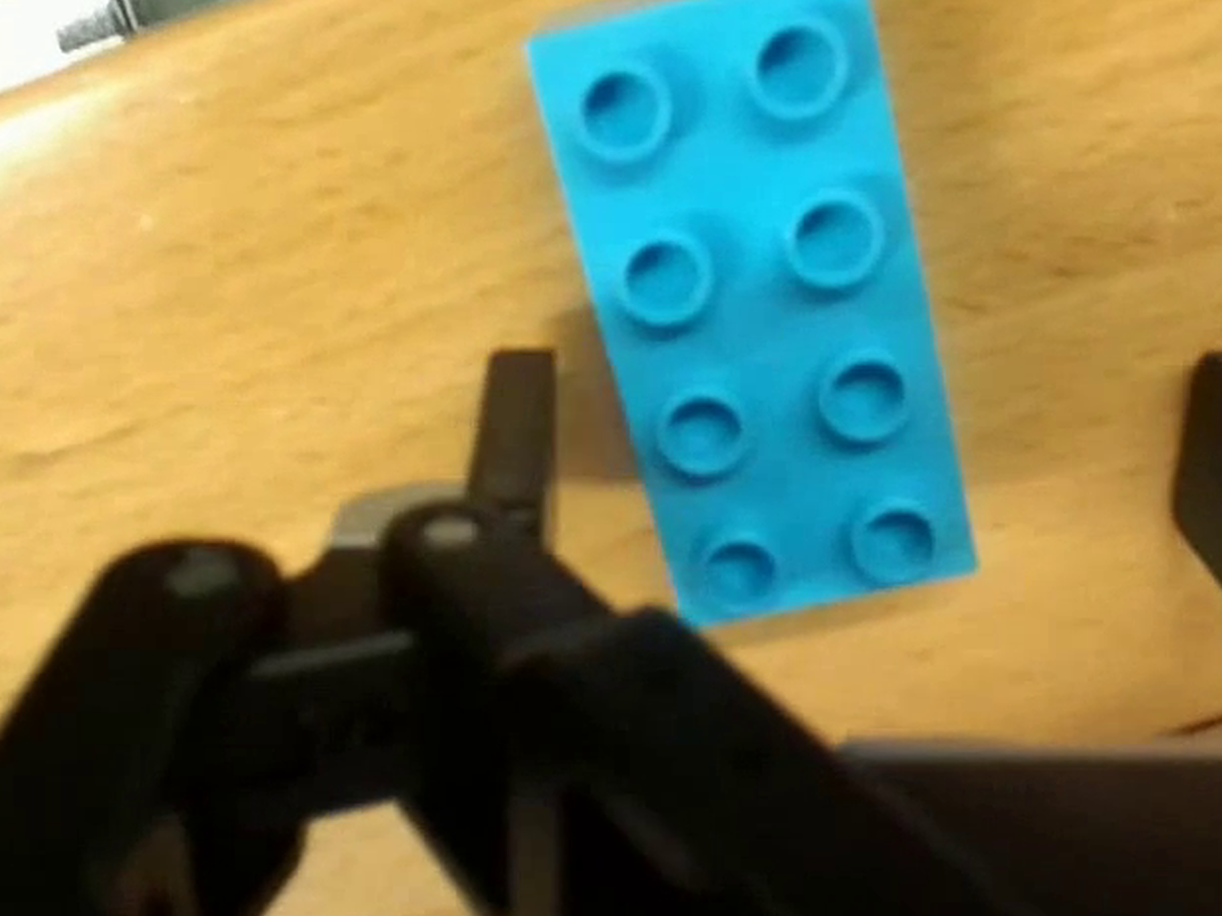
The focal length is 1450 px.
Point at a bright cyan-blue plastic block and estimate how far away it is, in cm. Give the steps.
Pixel: (715, 85)
Edge pixels: (601, 327), (918, 261)
Apparent size = √((918 − 601)² + (327 − 261)²) = 324 px
True size ≈ 3.4 cm
Distance from the camera = focal length × true size / apparent size = 1450 × 3.4 / 324 = 15.2 cm
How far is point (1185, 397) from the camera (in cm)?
17.2
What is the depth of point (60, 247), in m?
0.172
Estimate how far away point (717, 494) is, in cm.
15.8
